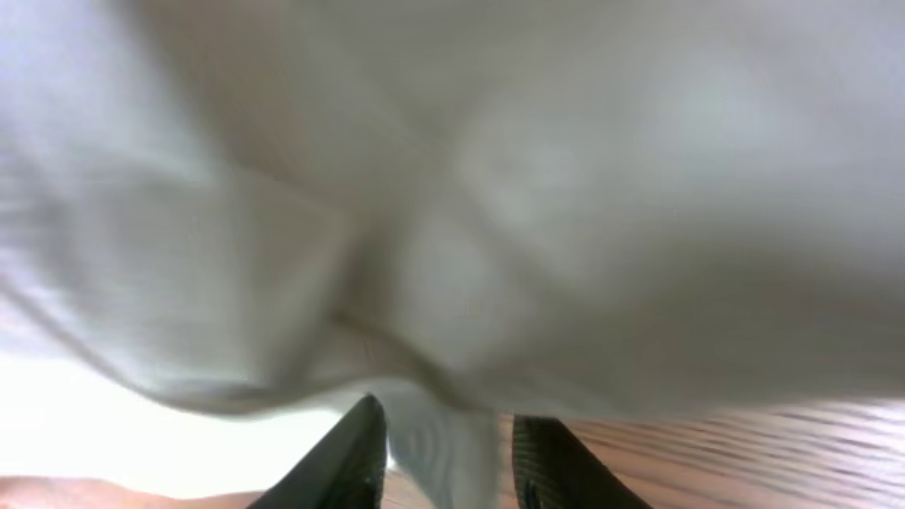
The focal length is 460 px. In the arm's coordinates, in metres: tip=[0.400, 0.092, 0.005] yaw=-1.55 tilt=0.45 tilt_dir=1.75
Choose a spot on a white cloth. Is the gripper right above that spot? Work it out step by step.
White cloth: pixel (470, 207)
Spot straight below the gripper: (470, 383)
Error right in the image ≈ -0.003 m
Error up in the image ≈ 0.041 m
Image right, in the arm's axes = (cos(yaw), sin(yaw)) = (cos(-1.55), sin(-1.55)) = (0.021, -1.000)
Image up, in the arm's axes = (-sin(yaw), cos(yaw)) = (1.000, 0.021)
Move = error right × image right + error up × image up = -0.003 × (0.021, -1.000) + 0.041 × (1.000, 0.021) = (0.041, 0.004) m
Goal = tip + move = (0.400, 0.092) + (0.041, 0.004) = (0.441, 0.096) m
Distance to move = √(0.041² + 0.004²) = 0.041 m
Lined up (within 0.02 m)? 0.041 ≥ 0.02, so no
